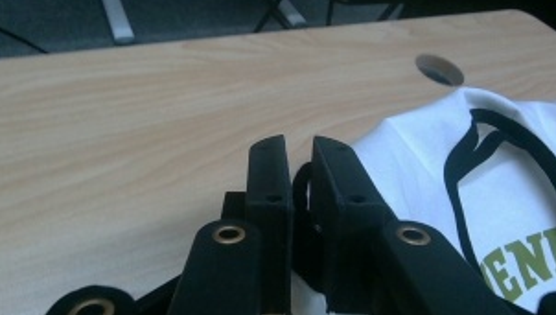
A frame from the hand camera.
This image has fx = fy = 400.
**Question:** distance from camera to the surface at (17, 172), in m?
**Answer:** 0.217 m

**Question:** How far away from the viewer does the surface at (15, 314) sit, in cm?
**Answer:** 17.3 cm

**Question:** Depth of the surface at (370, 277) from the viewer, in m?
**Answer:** 0.078 m

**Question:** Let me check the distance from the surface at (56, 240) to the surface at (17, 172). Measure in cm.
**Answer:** 5.2 cm

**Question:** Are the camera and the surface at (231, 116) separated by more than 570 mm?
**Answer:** Nope

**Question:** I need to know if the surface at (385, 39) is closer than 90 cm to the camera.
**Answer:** Yep

